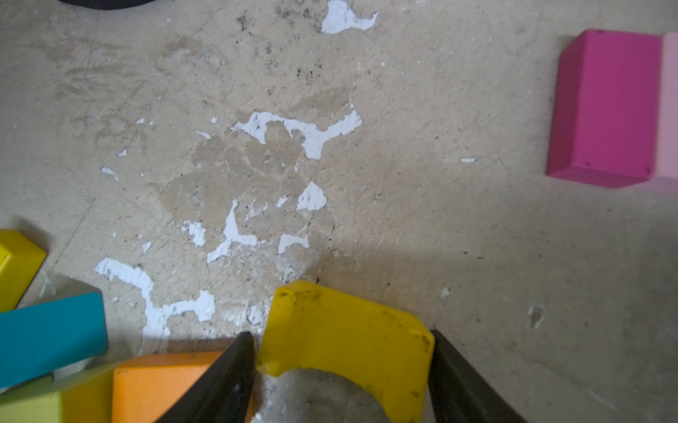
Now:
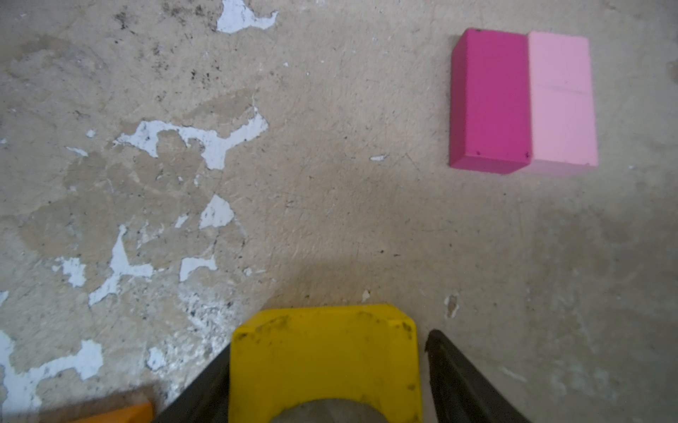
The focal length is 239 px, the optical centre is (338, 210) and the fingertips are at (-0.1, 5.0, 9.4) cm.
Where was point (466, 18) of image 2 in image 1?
[581, 16]
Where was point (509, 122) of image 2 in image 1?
[629, 133]
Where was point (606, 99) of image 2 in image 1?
out of view
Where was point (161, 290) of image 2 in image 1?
[263, 259]
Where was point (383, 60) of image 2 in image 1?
[482, 61]
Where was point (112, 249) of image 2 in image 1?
[225, 218]
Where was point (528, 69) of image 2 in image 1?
[659, 75]
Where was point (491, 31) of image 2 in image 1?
[616, 32]
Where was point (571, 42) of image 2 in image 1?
out of view
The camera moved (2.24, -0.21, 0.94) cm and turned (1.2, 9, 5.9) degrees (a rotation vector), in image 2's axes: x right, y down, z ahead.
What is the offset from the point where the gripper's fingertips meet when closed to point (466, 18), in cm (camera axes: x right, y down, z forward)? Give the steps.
Match in image 1: (581, 16)
Lens distortion: small
Corrected for the turn = (581, 16) rotated by (-1.2, -9, -5.9) degrees = (495, 28)
Shift in x = 495 - 466 = 29 px
Pixels from centre = 495 - 338 = 157 px
Depth = (focal length * move right - pixels from centre * move ahead) / shift = (239 * 2.24 - 157 * 0.94) / 29 = (535.36 - 147.58) / 29 = 387.78 / 29 = 13.4 cm
Right of the camera ≈ 7.3 cm
Down from the camera ≈ -10.2 cm
From the fingertips = (right, down, depth) - fingertips = (7.3, -10.2, 13.4) - (-0.1, 5.0, 9.4) = (7.4, -15.2, 4.0) cm
Would closing now pinch that exact spot? no
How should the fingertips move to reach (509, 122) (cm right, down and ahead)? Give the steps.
Match in image 1: (629, 133)
Lens distortion: small
Corrected for the turn = (629, 133) rotated by (-1.2, -9, -5.9) degrees = (542, 126)
Shift in x = 542 - 509 = 33 px
Pixels from centre = 542 - 338 = 204 px
Depth = (focal length * move right - pixels from centre * move ahead) / shift = (239 * 2.24 - 204 * 0.94) / 33 = (535.36 - 191.76) / 33 = 343.6 / 33 = 10.4 cm
Right of the camera ≈ 7.5 cm
Down from the camera ≈ -3.6 cm
From the fingertips = (right, down, depth) - fingertips = (7.5, -3.6, 10.4) - (-0.1, 5.0, 9.4) = (7.6, -8.6, 1.0) cm
Would closing now pinch that exact spot? no
